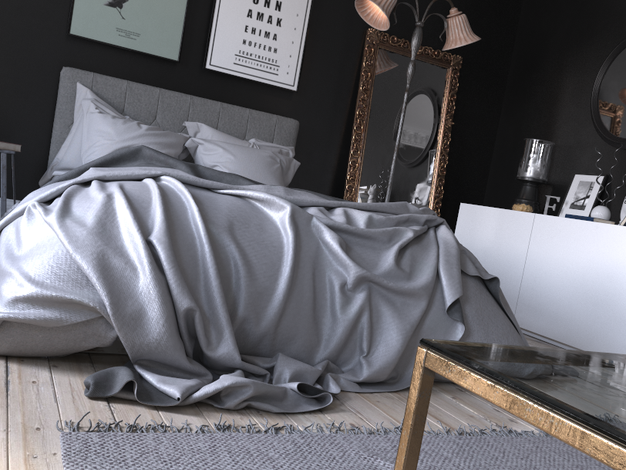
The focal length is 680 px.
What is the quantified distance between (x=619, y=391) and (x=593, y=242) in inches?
153

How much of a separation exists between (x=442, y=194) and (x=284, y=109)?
64.5 inches

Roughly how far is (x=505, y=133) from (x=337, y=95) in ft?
5.67

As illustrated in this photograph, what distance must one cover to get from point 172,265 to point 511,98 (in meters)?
4.82

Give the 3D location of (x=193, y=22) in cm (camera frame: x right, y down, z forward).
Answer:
(-90, -160, 525)

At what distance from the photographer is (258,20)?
5.40 meters

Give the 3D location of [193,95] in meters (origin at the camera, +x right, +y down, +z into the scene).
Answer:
(-0.92, -1.07, 5.32)

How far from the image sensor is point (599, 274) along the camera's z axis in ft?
14.3

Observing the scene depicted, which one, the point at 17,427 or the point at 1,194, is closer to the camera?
the point at 17,427

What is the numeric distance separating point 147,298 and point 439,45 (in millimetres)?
4551

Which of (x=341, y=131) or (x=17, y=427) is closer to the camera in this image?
(x=17, y=427)

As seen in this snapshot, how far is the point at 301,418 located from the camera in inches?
88.8

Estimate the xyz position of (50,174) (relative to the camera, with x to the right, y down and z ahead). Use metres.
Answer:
(-1.73, -0.40, 4.62)

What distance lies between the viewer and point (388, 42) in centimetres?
589

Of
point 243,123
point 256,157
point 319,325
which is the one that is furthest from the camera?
point 243,123

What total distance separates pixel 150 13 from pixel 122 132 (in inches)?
43.8

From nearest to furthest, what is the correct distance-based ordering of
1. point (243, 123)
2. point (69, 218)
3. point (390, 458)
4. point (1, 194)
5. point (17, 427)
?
point (17, 427) → point (390, 458) → point (69, 218) → point (1, 194) → point (243, 123)

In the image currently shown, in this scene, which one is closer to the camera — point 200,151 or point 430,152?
point 200,151

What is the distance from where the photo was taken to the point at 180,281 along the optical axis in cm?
241

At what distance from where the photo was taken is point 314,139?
227 inches

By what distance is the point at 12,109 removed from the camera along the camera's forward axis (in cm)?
484

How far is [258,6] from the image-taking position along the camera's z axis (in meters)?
5.39

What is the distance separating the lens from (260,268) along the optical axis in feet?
8.83
